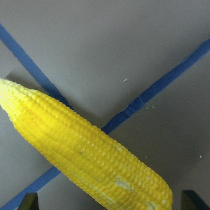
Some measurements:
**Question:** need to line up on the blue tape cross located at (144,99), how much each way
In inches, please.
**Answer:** right 1.5 and up 2.5

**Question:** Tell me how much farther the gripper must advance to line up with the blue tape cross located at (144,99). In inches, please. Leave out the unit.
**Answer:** 2.8

